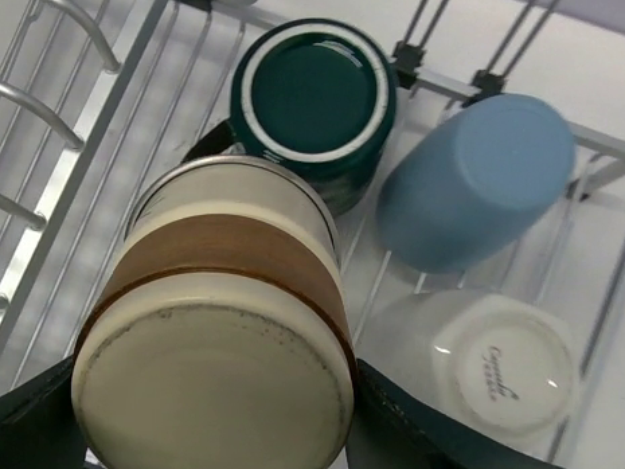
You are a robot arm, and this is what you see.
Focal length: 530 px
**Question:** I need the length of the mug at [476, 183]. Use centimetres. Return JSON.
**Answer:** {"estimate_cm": 11.3}

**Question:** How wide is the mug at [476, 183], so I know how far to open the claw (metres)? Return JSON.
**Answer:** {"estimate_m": 0.062}

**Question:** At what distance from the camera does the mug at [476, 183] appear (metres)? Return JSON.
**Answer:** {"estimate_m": 0.222}

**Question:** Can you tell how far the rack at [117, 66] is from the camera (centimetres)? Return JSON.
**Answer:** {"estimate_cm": 17.4}

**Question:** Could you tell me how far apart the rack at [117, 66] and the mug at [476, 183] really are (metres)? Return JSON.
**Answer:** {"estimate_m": 0.152}

